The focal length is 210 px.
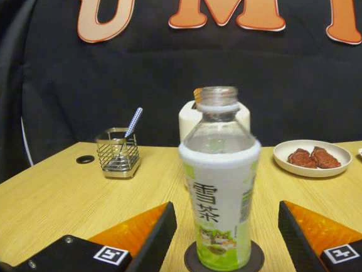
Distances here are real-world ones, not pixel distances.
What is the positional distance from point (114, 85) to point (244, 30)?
44.2 cm

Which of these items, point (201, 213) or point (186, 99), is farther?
point (186, 99)

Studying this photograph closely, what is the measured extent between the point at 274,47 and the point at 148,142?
1.679ft

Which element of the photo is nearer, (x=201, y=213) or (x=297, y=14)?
(x=201, y=213)

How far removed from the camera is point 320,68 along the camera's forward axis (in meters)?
0.48

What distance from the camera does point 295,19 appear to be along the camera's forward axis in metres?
0.45

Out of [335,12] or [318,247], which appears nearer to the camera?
[318,247]

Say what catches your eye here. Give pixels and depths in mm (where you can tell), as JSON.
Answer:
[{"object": "white container", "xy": [188, 121], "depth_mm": 310}, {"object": "plate", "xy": [312, 158], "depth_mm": 404}, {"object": "bottle", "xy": [218, 182], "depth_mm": 115}, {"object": "small dark ring", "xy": [86, 160]}, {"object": "wire basket", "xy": [117, 152]}, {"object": "striped straw-like stick", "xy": [134, 121], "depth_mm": 472}]

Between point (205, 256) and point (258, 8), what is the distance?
660 mm

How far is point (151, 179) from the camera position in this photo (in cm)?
40.5

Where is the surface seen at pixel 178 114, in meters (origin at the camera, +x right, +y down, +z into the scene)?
(-0.011, -0.072, 0.612)

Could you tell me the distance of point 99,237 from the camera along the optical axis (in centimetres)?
10.3

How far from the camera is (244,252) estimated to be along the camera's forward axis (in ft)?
0.52

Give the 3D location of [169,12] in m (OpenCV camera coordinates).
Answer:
(-0.059, -0.419, 0.515)

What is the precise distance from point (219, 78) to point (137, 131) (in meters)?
0.32

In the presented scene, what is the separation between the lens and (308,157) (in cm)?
41.2

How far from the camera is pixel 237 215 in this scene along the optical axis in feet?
0.43

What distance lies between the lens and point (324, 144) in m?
0.45
